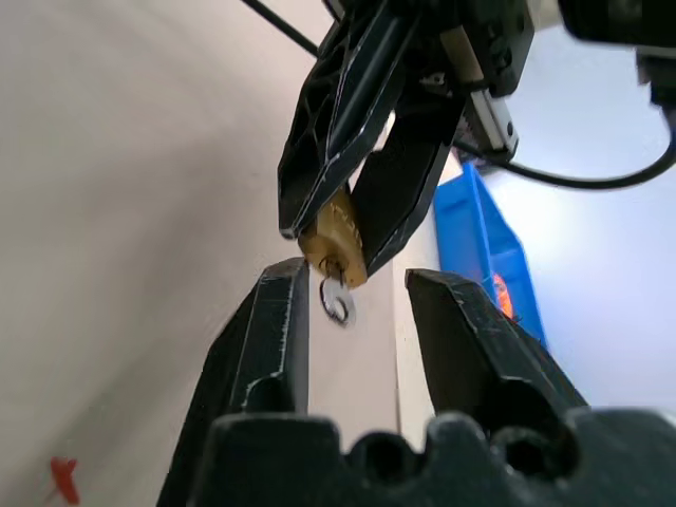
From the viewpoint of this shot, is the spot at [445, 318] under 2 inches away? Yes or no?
no
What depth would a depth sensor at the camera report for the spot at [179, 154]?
The depth is 7.4 inches.
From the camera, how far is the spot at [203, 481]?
Looks like 2.0 inches.
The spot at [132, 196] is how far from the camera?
6.2 inches or so.
